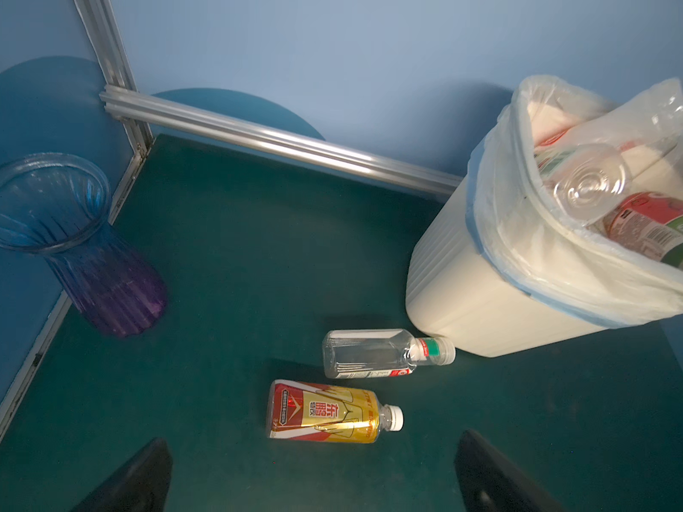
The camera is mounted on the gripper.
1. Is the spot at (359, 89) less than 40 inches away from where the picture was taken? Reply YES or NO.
YES
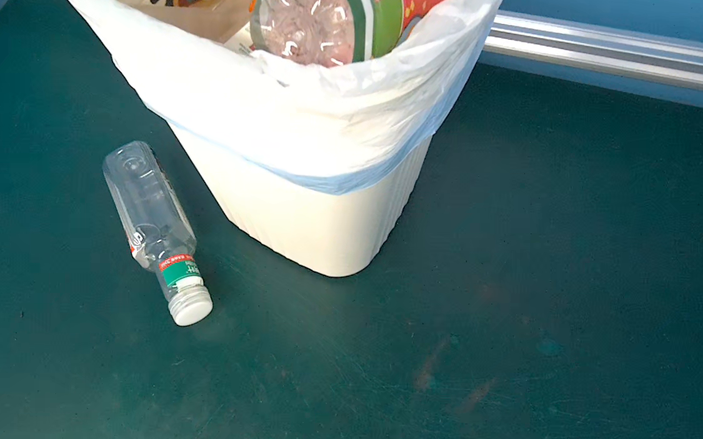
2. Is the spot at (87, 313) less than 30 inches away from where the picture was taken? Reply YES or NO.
YES
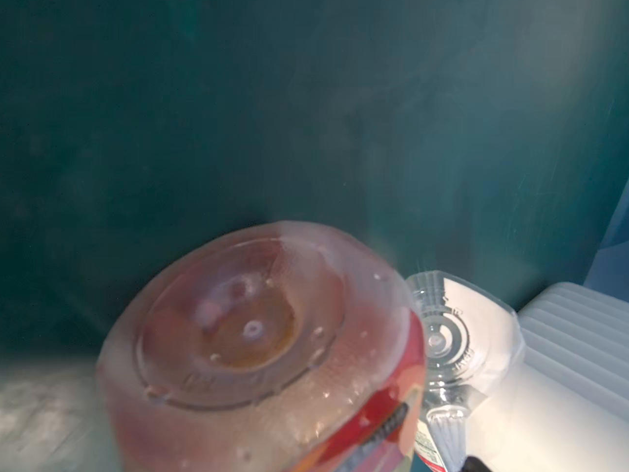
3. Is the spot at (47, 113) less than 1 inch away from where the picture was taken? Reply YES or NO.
NO
